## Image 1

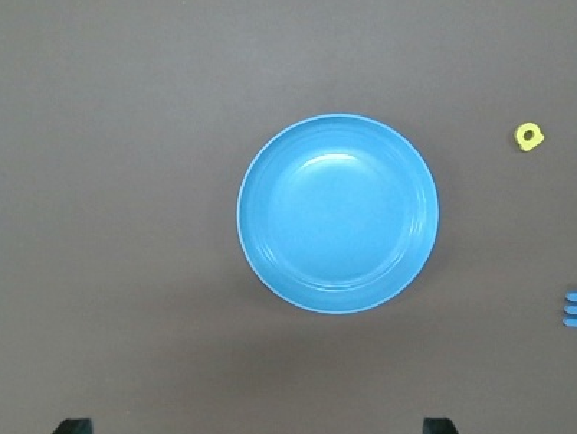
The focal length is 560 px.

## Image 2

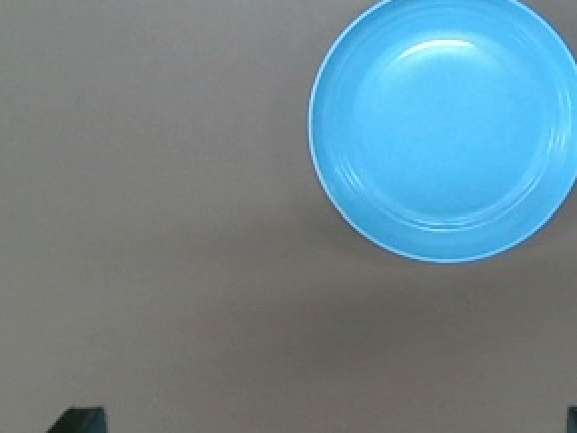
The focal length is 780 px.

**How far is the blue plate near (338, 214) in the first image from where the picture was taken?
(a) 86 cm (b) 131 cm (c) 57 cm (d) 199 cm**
(c)

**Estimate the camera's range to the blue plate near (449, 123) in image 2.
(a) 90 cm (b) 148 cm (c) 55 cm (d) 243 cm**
(c)

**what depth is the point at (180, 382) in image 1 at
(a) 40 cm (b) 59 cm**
(b)

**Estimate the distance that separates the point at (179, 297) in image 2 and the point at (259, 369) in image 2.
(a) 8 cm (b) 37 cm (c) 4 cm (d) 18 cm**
(a)

